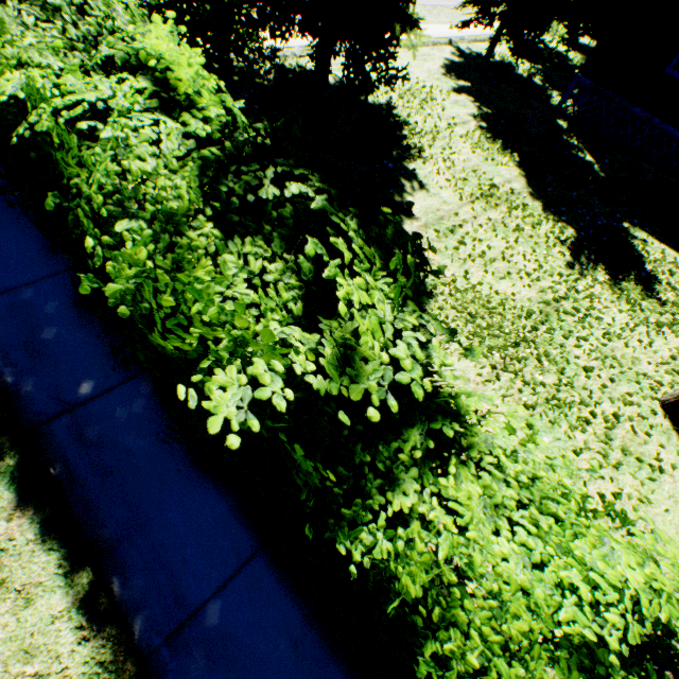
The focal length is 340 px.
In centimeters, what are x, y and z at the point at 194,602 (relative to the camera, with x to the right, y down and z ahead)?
(-120, 218, 282)

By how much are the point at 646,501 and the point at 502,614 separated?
4.30m

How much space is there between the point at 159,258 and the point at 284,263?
0.77m

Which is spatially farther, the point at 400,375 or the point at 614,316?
the point at 614,316

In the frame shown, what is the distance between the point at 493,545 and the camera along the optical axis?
1.84 meters

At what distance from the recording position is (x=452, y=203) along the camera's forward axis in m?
7.16

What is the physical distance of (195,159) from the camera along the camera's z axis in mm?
2357

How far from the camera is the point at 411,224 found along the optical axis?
6441mm

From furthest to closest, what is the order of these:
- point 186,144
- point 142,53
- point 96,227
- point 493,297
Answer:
1. point 493,297
2. point 142,53
3. point 186,144
4. point 96,227

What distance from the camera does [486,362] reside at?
5023mm

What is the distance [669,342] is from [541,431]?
3919 mm

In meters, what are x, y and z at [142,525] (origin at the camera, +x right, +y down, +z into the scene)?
(-1.75, 1.66, 3.02)

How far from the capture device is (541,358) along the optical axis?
17.4 ft

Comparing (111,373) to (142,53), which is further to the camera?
(111,373)

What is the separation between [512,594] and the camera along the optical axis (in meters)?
1.61

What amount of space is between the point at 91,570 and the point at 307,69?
11221mm

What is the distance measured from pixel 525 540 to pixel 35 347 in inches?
186

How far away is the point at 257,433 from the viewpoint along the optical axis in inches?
148

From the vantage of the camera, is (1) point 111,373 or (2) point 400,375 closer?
(2) point 400,375

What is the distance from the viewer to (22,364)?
3.52m

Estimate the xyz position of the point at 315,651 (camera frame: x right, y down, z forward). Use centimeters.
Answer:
(-20, 260, 282)

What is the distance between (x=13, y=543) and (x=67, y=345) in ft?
6.21

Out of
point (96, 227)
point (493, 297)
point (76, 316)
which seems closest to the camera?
point (96, 227)
